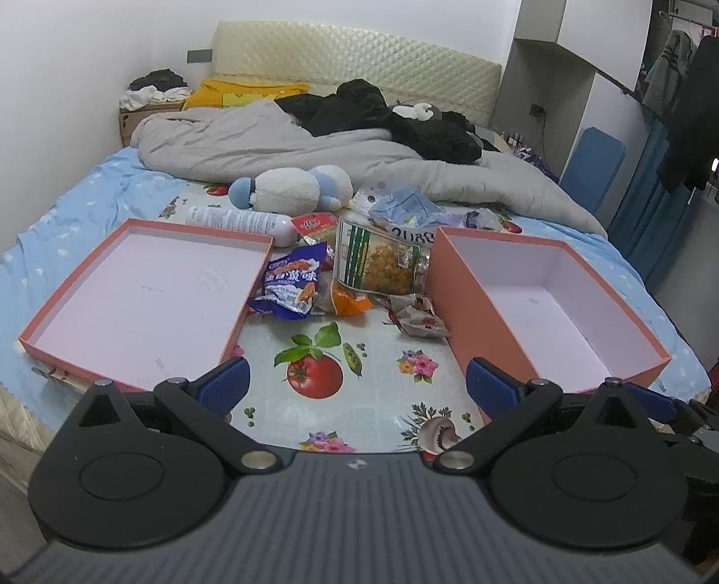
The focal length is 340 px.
Who is nearer to the camera, the spot at pixel [99, 238] or the spot at pixel [222, 49]?
A. the spot at pixel [99, 238]
B. the spot at pixel [222, 49]
Answer: A
So which is further, the spot at pixel [226, 256] or the spot at pixel [592, 224]?
A. the spot at pixel [226, 256]
B. the spot at pixel [592, 224]
Answer: B
Would you say the spot at pixel [454, 265] sits under 80 cm away from the camera?
A. No
B. Yes
Answer: B
